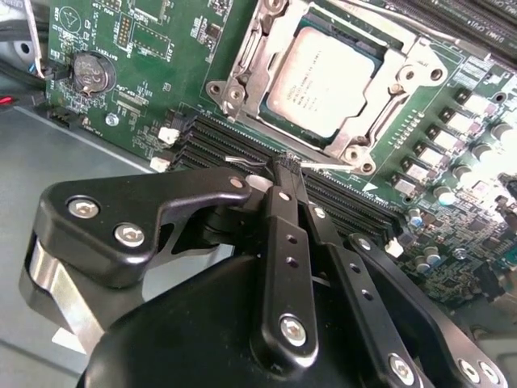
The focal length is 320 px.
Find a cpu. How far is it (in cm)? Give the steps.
Location: (322, 78)
Endpoints: (303, 127), (343, 43)
Span in pixels = √((343 - 303)² + (127 - 43)²) = 93 px
True span ≈ 4.3 cm
Distance = focal length × true span / span in pixels = 320 × 4.3 / 93 = 14.8 cm
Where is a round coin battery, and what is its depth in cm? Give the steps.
Location: (90, 73)
Endpoints: (72, 73), (115, 73)
Span in pixels = 115 - 72 = 43 px
True span ≈ 2.5 cm
Distance = focal length × true span / span in pixels = 320 × 2.5 / 43 = 18.6 cm
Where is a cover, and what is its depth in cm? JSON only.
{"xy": [365, 128], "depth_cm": 16.2}
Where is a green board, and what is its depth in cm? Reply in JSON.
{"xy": [145, 48], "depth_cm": 16.9}
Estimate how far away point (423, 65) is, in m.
0.14
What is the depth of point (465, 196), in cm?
17.7
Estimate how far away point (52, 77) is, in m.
0.17
